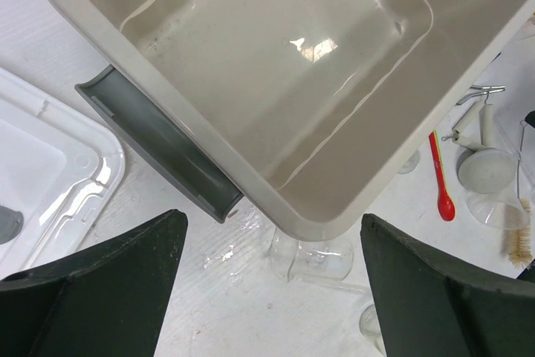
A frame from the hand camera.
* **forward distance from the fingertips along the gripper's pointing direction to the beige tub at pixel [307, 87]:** 209 mm
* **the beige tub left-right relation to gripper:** right
